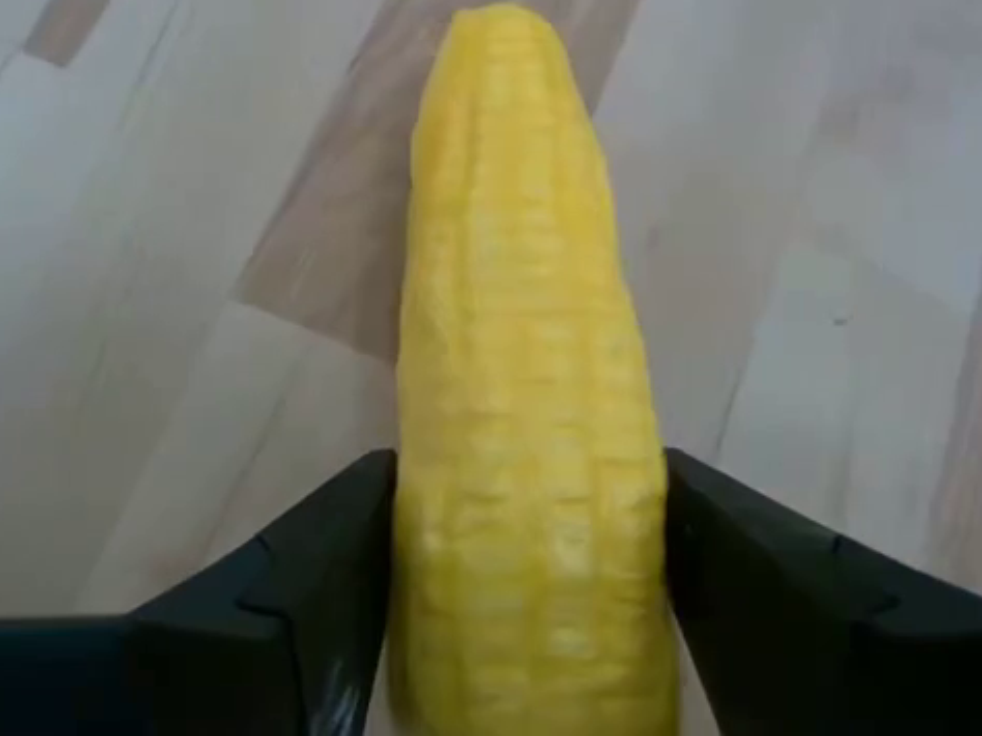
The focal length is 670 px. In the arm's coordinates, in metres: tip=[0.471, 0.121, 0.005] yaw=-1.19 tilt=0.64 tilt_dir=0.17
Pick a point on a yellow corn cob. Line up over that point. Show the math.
Yellow corn cob: at (527, 301)
Spot straight below the gripper: (526, 481)
Error right in the picture ≈ -0.005 m
Error up in the picture ≈ 0.022 m
Picture right, in the arm's axes = (cos(yaw), sin(yaw)) = (cos(-1.19), sin(-1.19)) = (0.372, -0.928)
Picture up, in the arm's axes = (-sin(yaw), cos(yaw)) = (0.928, 0.372)
Move = error right × picture right + error up × picture up = -0.005 × (0.372, -0.928) + 0.022 × (0.928, 0.372) = (0.019, 0.013) m
New position = tip + move = (0.471, 0.121) + (0.019, 0.013) = (0.490, 0.134) m
Length of the move = √(0.019² + 0.013²) = 0.023 m
Lined up before moving (within 0.02 m)? 0.023 ≥ 0.02, so no
